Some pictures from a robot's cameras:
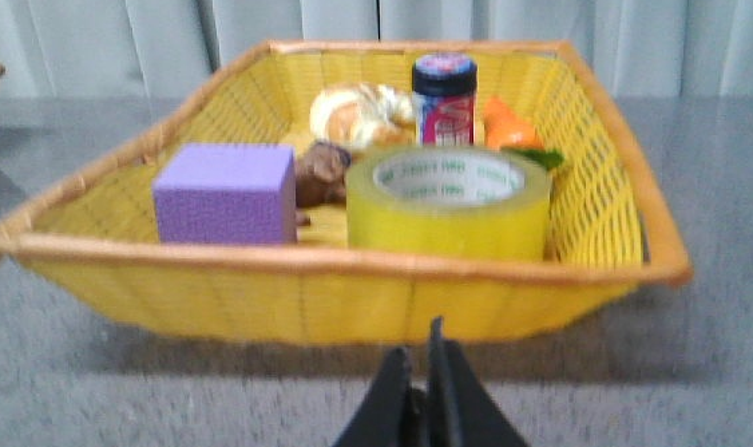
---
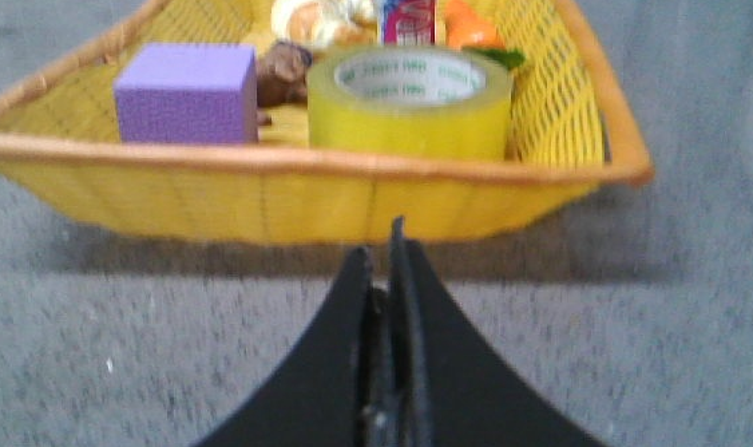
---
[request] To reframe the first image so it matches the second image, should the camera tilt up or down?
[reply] Down.
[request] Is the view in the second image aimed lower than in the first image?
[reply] Yes.
